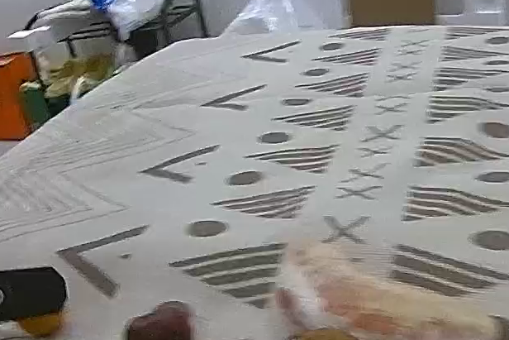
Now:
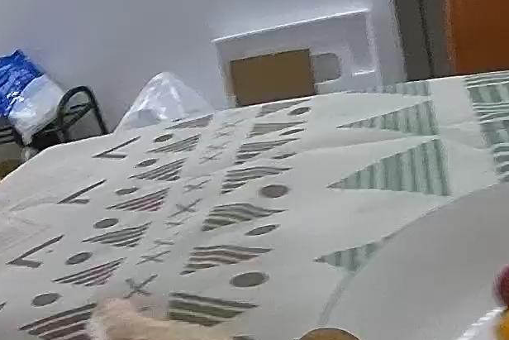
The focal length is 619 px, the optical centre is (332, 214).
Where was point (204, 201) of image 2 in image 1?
[407, 128]
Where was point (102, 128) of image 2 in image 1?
[204, 32]
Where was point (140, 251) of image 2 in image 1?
[335, 181]
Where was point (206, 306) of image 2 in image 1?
[447, 269]
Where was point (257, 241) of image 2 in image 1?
[494, 190]
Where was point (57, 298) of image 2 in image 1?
[224, 229]
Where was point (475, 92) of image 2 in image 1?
out of view
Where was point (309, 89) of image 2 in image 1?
[429, 21]
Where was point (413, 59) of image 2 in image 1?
out of view
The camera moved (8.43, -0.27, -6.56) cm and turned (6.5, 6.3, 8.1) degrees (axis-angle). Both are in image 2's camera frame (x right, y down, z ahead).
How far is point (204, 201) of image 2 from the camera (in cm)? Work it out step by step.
In image 1: (407, 128)
Lens distortion: small
With the camera's turn undone = (407, 128) rotated by (-6.5, -6.3, -8.1) degrees = (331, 194)
Disparity in x = 331 − 204 = 127 px
Pixels from centre = 331 − 332 = -1 px
Depth = (focal length × move right − pixels from centre × move ahead) / disparity = (619 × 8.43 − (-1) × (-6.56)) / 127 = (5218.17 − 6.56) / 127 = 5211.61 / 127 = 41.0 cm
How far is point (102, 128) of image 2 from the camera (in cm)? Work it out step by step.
In image 1: (204, 32)
Lens distortion: too large to triangulate
Estimated depth ≈ 194.1 cm
